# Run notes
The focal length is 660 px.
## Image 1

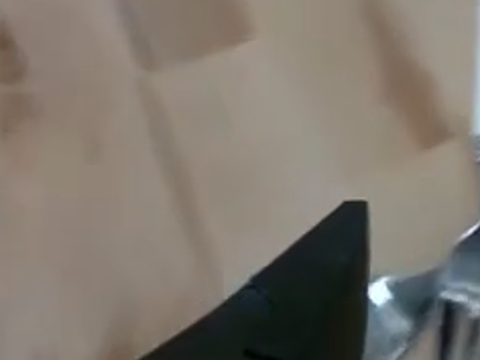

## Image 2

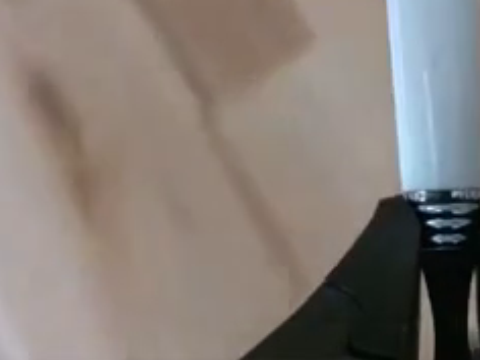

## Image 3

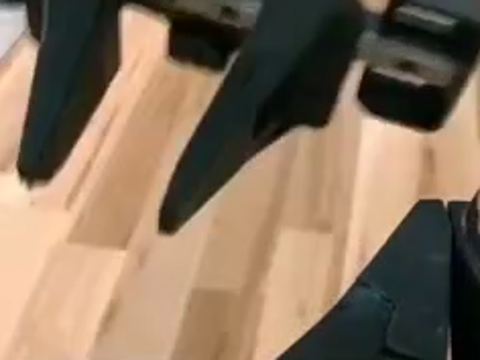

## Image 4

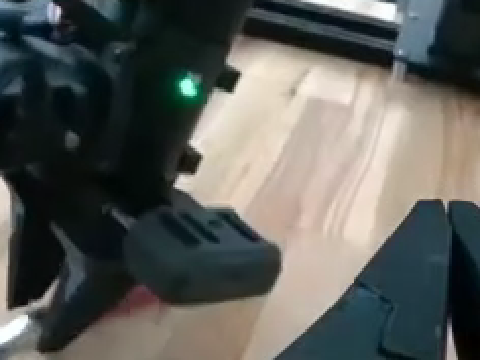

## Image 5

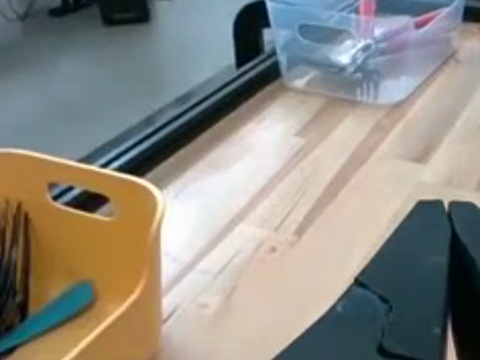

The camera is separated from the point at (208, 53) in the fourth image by 269 mm.
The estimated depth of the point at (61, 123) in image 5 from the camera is 2690 mm.
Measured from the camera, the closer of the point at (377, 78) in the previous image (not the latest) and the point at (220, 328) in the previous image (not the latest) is the point at (220, 328) in the previous image (not the latest).
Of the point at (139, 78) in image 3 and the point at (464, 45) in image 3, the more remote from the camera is the point at (139, 78) in image 3.
